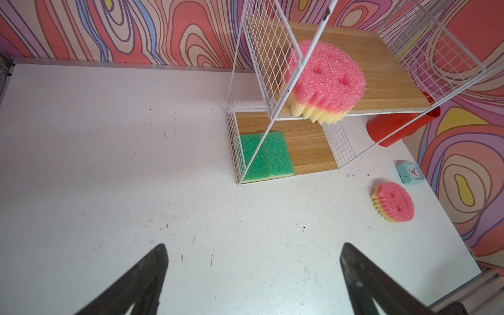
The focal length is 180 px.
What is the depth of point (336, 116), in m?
0.21
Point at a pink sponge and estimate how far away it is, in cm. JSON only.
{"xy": [392, 201], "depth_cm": 46.6}
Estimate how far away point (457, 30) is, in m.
0.54
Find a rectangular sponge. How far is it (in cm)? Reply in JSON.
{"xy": [272, 164], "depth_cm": 42.9}
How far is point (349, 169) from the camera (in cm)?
52.4
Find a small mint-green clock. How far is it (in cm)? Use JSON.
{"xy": [408, 169], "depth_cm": 54.2}
